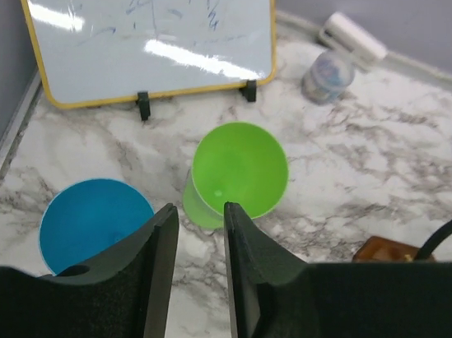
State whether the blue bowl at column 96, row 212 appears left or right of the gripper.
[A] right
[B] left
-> [B]
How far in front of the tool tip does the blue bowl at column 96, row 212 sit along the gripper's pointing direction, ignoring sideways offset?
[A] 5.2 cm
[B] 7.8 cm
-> [B]
